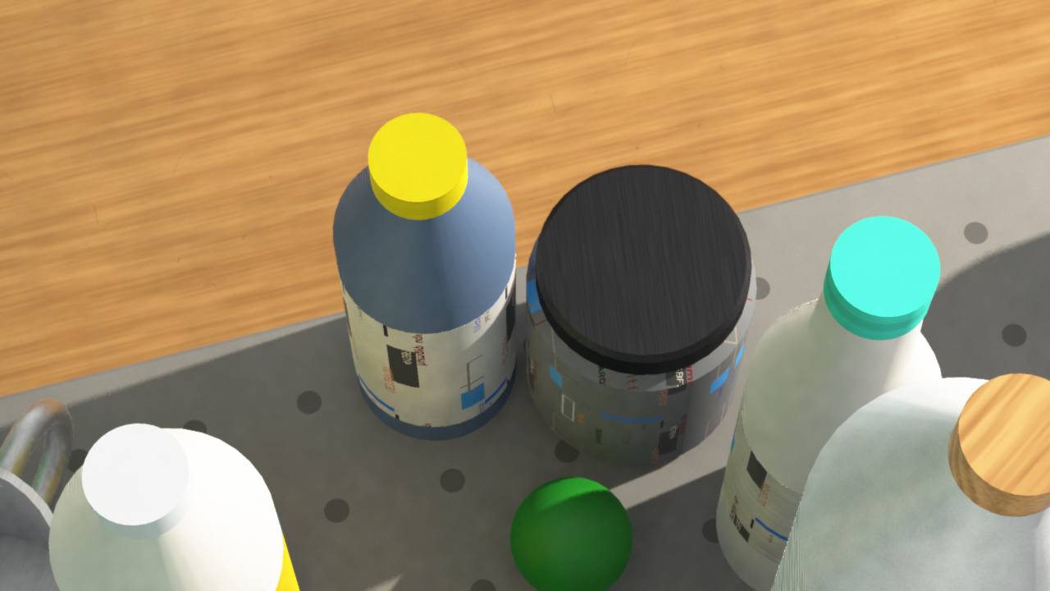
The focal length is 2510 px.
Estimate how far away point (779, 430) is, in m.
0.757
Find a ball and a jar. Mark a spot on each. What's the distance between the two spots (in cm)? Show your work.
Ball: at (571, 536), depth ≈ 85.1 cm
Jar: at (637, 313), depth ≈ 81.9 cm
Gap in the image plane ≈ 7.9 cm
Depth gap = 85.1 - 81.9 = 3.2 cm
Total distance = √(gap in the image plane² + depth gap²) = √(7.9² + 3.2²) = 8.5 cm
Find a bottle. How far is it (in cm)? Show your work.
Location: (428, 281)
Edge pixels: (340, 277), (515, 276)
Apparent size = √((515 - 340)² + (277 - 276)²) = 175 px
Real size ≈ 5.7 cm
Depth = focal length · real size / apparent size = 2510 · 5.7 / 175 = 81.8 cm
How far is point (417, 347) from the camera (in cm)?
82.5
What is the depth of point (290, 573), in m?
0.798
